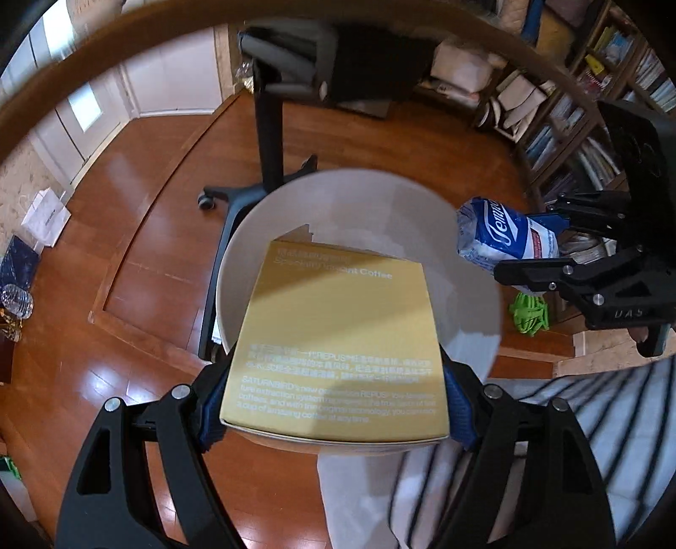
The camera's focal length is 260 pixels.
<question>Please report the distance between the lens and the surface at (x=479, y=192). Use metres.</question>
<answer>About 1.016 m.</answer>
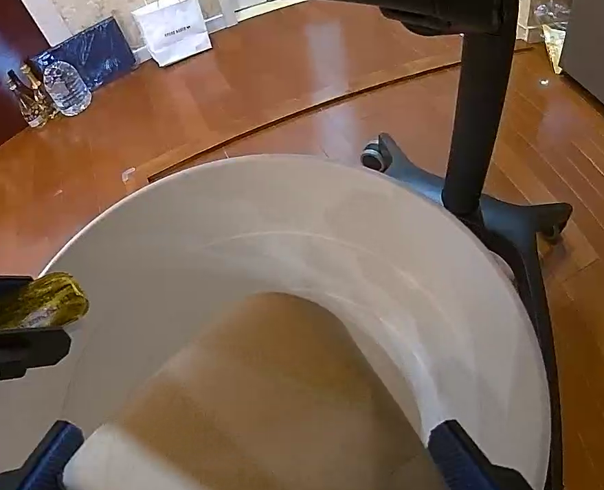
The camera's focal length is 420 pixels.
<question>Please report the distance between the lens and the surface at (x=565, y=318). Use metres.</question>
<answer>About 0.686 m.</answer>
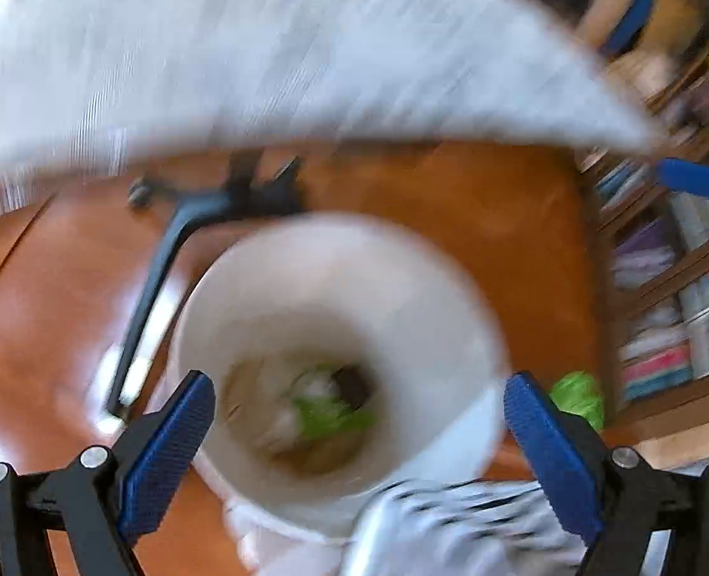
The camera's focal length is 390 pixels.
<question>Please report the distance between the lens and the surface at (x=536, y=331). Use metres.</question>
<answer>About 1.043 m.</answer>
